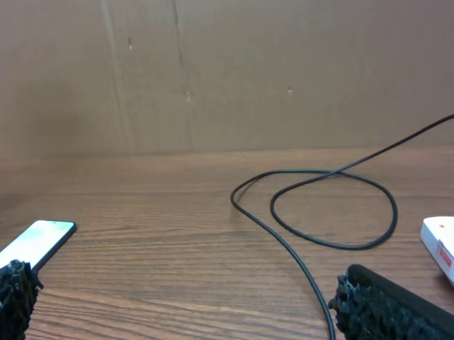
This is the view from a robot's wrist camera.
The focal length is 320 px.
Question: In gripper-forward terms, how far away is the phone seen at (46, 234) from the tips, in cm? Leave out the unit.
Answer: 28.5

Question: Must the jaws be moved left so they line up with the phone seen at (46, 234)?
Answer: yes

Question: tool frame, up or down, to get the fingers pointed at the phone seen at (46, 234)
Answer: down

